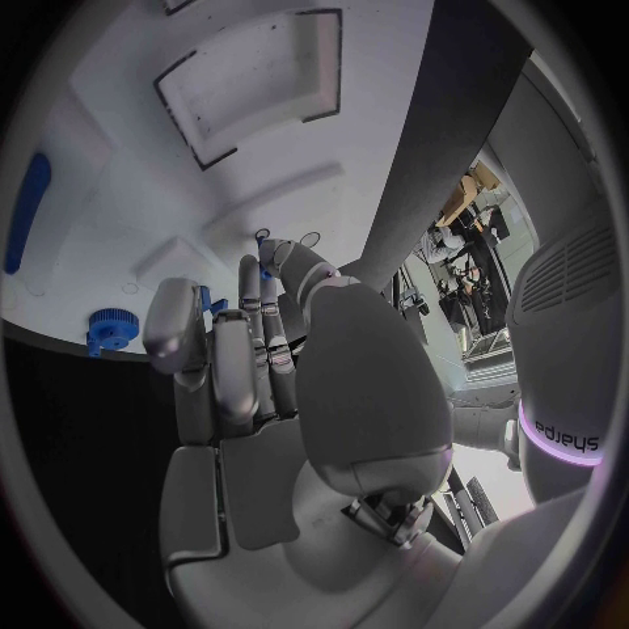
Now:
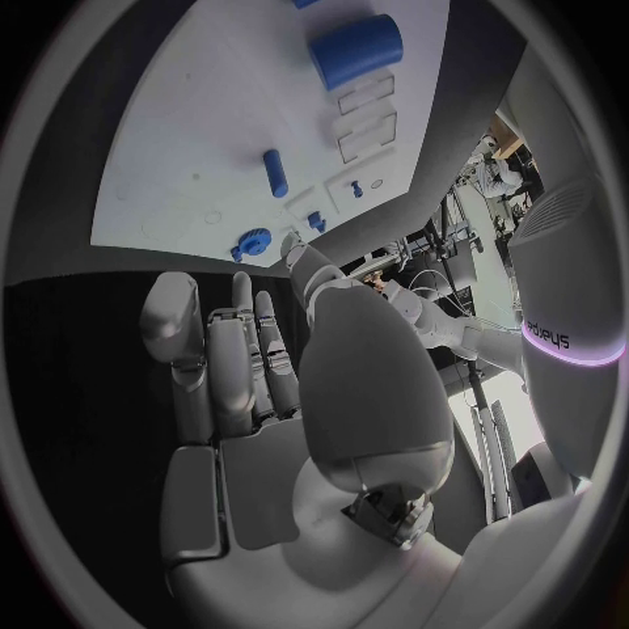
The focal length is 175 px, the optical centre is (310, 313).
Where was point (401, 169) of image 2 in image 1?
[354, 217]
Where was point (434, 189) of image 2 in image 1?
[393, 255]
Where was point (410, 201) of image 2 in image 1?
[363, 271]
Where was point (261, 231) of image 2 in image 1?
[115, 314]
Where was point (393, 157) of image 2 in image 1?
[341, 186]
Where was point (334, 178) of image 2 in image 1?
[217, 222]
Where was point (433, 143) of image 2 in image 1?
[406, 175]
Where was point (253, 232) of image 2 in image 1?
[103, 315]
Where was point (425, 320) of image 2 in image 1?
hidden
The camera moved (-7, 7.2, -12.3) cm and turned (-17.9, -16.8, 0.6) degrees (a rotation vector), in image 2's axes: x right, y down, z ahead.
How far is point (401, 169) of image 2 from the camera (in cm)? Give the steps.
Same point in image 1: (354, 217)
Lens distortion: too large to triangulate
Depth ≈ 23.7 cm
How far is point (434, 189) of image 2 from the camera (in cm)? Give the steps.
Same point in image 1: (393, 255)
Lens distortion: too large to triangulate
Depth ≈ 34.0 cm
